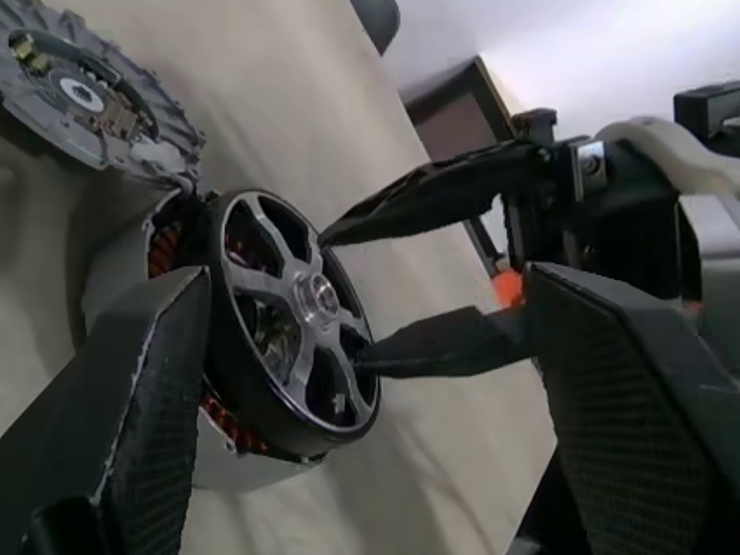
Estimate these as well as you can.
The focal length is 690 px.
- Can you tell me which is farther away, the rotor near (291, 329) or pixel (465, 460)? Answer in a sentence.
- Pixel (465, 460) is deeper.
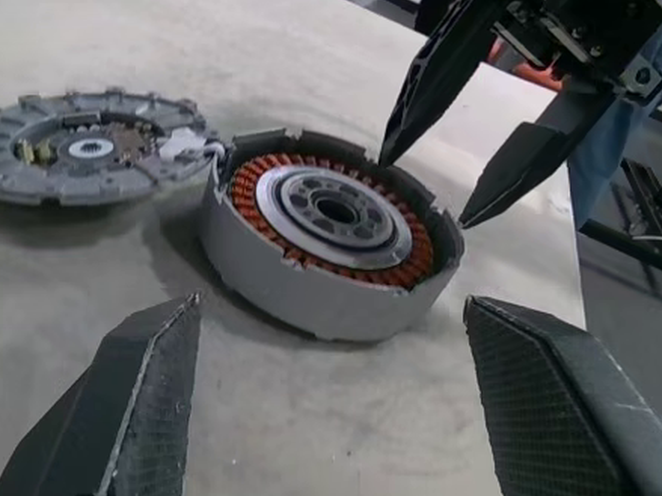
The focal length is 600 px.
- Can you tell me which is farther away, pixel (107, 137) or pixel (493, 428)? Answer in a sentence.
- Pixel (107, 137) is deeper.
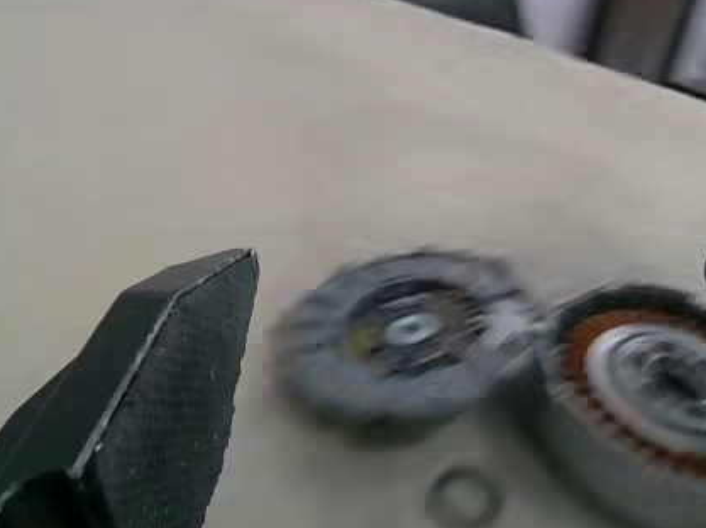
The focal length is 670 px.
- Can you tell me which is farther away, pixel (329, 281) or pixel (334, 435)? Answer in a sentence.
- Pixel (329, 281) is deeper.
